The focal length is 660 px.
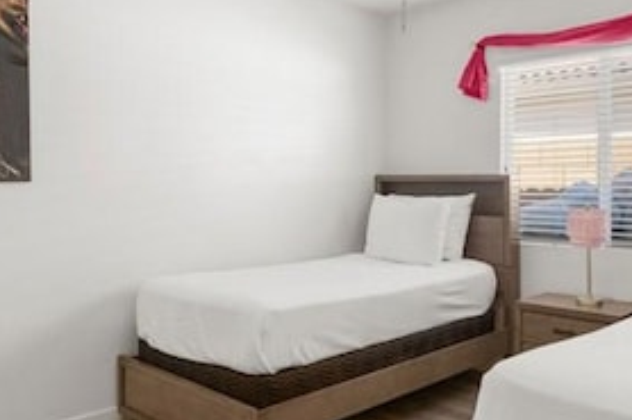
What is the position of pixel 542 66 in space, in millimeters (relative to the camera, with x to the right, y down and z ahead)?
(1394, -887, 4009)

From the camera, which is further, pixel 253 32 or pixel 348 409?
pixel 253 32

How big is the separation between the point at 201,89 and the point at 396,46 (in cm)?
178

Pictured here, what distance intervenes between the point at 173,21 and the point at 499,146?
7.06 ft

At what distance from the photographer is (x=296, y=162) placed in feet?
13.9

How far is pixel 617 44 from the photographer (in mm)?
3648

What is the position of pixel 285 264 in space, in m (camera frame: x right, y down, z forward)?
(-0.18, 0.32, 4.03)

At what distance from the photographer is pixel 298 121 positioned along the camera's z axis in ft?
13.9

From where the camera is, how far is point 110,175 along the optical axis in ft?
10.9

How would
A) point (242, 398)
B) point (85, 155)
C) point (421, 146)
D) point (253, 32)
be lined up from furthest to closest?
point (421, 146) > point (253, 32) > point (85, 155) > point (242, 398)

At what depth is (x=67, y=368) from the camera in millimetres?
3183

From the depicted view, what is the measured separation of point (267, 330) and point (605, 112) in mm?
2398

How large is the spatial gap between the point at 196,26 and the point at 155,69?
1.26 feet

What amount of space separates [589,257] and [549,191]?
1.78ft

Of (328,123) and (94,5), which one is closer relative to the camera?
(94,5)

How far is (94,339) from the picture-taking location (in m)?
3.28

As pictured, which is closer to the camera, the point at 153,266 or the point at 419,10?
the point at 153,266

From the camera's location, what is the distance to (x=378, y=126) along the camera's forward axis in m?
4.86

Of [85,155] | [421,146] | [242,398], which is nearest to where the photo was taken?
[242,398]

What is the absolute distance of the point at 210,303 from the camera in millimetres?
2857

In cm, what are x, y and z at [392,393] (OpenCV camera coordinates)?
(37, 87, 318)

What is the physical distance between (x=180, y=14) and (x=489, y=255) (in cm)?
235

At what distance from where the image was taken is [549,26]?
390 centimetres
